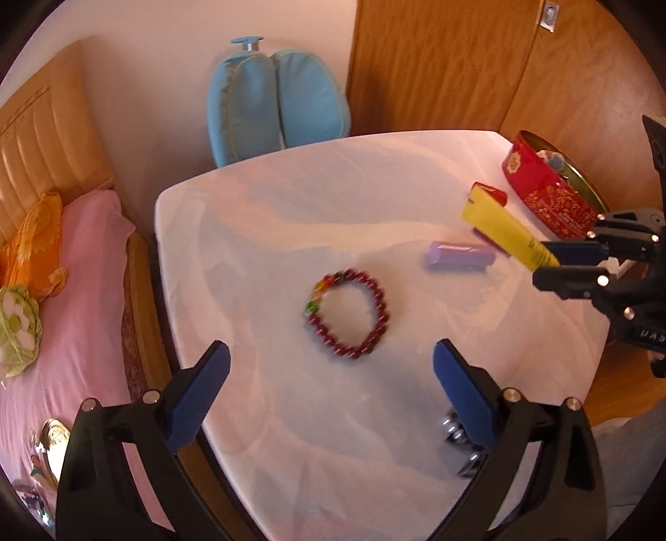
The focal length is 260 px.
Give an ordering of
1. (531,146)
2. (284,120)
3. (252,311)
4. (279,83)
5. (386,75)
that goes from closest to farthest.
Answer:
(252,311)
(531,146)
(279,83)
(284,120)
(386,75)

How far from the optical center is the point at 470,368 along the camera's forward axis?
8.1cm

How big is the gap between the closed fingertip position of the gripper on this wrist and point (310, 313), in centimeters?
6.3

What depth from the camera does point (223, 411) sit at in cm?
14.8

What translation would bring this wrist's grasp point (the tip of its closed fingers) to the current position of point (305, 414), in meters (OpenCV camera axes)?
(-0.017, 0.061, 0.024)

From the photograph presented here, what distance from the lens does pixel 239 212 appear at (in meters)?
0.251

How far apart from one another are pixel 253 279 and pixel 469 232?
242mm

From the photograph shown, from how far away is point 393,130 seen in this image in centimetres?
88.5

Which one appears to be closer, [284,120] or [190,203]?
[190,203]

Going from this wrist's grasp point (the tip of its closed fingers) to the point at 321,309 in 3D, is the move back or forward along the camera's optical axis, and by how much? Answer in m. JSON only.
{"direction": "forward", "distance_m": 0.069}

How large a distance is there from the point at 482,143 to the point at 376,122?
624 mm

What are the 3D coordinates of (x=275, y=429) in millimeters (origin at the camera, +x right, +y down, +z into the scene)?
(-37, 105, 146)

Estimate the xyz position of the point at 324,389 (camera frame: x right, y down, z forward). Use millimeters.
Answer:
(-4, 81, 165)

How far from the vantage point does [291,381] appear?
0.545 feet

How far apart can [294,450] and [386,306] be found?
0.426ft

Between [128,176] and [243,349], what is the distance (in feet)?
3.445

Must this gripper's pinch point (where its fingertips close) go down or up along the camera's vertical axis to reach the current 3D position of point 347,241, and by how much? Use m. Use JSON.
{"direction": "up", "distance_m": 0.065}

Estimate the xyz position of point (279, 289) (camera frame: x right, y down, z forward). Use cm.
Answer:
(-4.2, 1.3, 20.6)

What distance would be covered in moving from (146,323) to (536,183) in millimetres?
1033

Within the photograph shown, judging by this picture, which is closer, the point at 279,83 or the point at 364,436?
the point at 364,436

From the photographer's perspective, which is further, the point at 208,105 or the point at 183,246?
the point at 208,105

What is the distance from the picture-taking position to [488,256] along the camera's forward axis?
226 mm

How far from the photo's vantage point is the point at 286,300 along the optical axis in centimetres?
20.1

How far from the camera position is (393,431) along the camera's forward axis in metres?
0.150

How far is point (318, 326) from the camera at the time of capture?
18.6 cm

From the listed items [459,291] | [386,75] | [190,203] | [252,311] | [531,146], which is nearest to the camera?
[252,311]

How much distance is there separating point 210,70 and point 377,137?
0.767 meters
